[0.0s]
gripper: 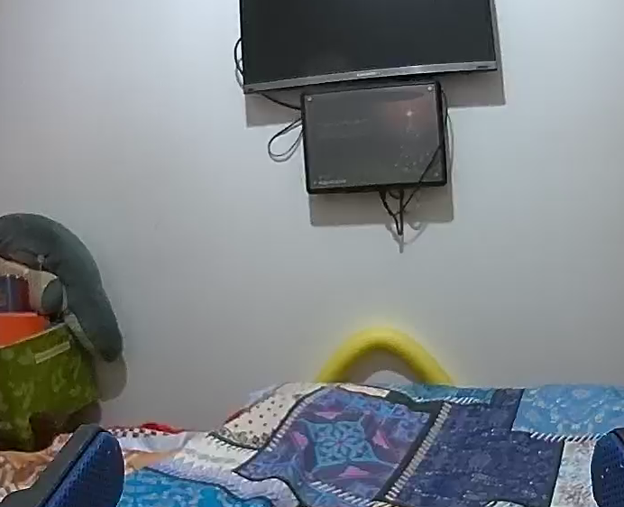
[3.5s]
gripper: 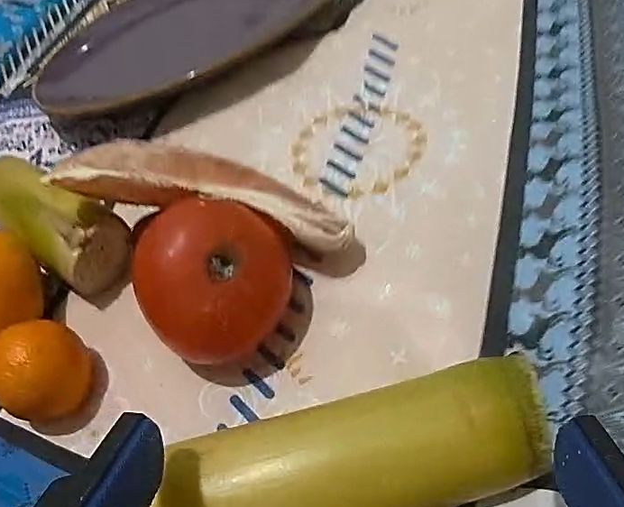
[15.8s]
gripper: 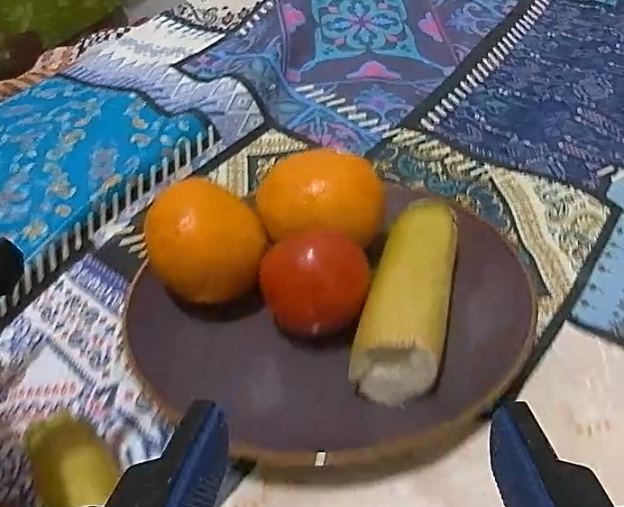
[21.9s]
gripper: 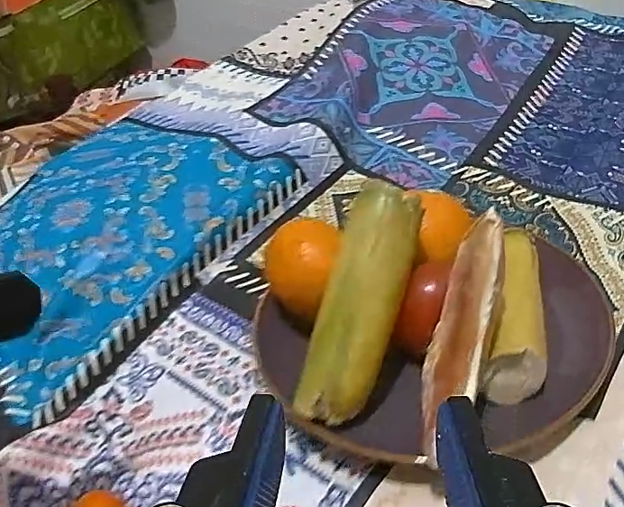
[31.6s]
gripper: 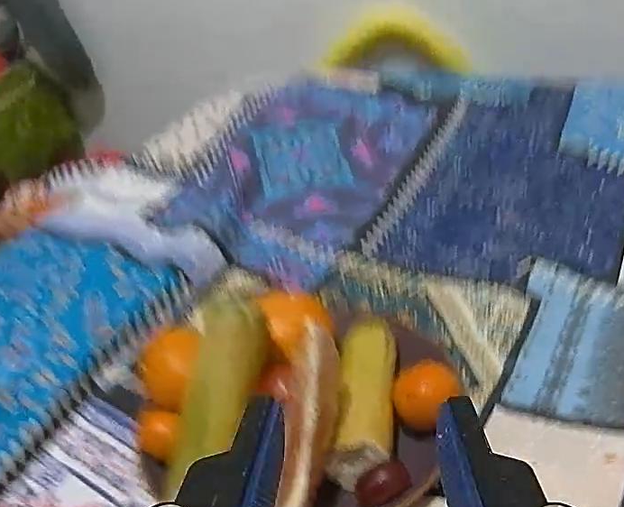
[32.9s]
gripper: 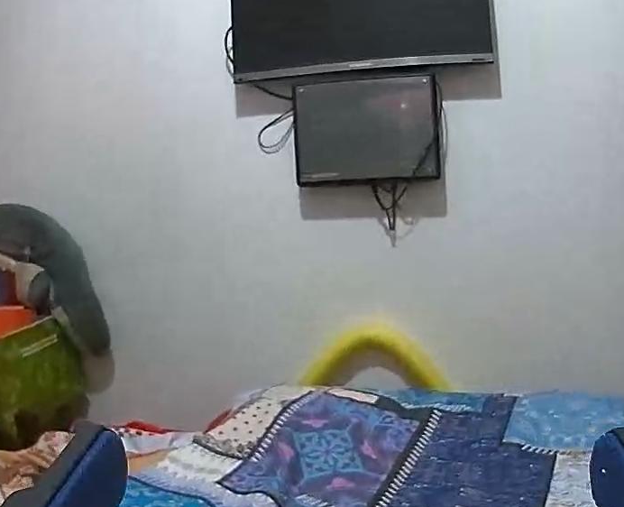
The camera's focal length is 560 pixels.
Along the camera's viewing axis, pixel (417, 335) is 1.6 metres out.
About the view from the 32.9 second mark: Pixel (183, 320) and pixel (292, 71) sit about 0.8 metres from each other.
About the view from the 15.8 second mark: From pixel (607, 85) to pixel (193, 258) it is 0.3 metres.
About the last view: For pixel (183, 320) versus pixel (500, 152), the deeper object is pixel (183, 320).
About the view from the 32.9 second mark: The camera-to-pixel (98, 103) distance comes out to 1.7 metres.
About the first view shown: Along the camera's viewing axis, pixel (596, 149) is 1.4 metres out.
